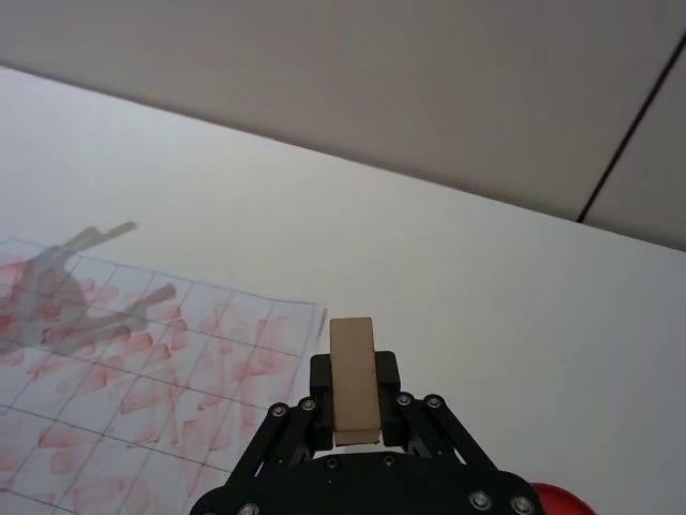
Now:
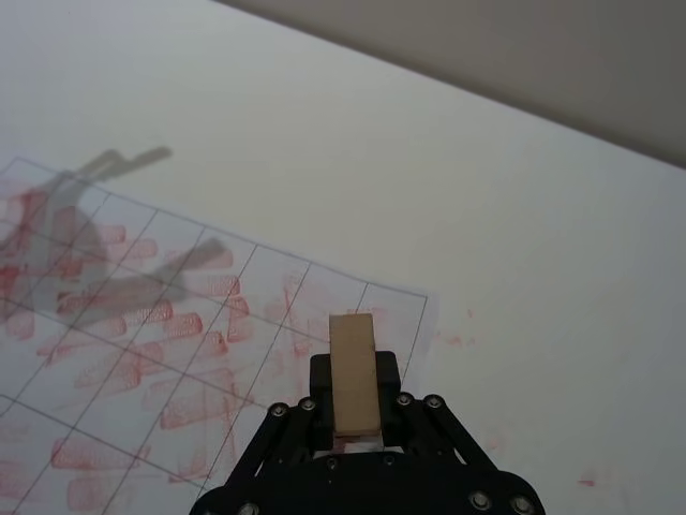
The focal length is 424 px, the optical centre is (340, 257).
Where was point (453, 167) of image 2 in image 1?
[340, 216]
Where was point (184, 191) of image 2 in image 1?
[139, 250]
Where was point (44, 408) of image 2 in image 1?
[32, 409]
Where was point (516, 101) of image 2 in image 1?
[387, 165]
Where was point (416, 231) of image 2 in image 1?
[312, 262]
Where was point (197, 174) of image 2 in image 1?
[149, 237]
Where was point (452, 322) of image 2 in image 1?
hidden
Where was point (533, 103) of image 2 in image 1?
[399, 166]
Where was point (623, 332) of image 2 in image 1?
[460, 315]
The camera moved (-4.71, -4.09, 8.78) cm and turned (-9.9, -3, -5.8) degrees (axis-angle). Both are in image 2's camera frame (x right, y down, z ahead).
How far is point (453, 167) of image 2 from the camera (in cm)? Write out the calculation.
Same point in image 1: (340, 216)
Lens distortion: small
With the camera's turn undone = (340, 216) rotated by (9.9, 3, 5.8) degrees = (371, 141)
Disparity in x = 371 - 453 = -82 px
Pixels from centre = 371 - 340 = 31 px
Depth = (focal length * move right - pixels from centre * move ahead) / disparity = (424 * (-4.71) - 31 * 8.78) / (-82) = (-1997.04 - 272.18) / (-82) = -2269.22 / (-82) = 27.7 cm
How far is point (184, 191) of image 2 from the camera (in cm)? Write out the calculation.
Same point in image 1: (139, 250)
Lens distortion: small
With the camera's turn undone = (139, 250) rotated by (9.9, 3, 5.8) degrees = (167, 158)
Disparity in y = 158 - 191 = -33 px
Pixels from centre = 158 - 257 = -99 px
Depth = (focal length * move down - pixels from centre * move ahead) / disparity = (424 * (-4.09) - (-99) * 8.78) / (-33) = (-1734.16 - (-869.22)) / (-33) = -864.94 / (-33) = 26.2 cm
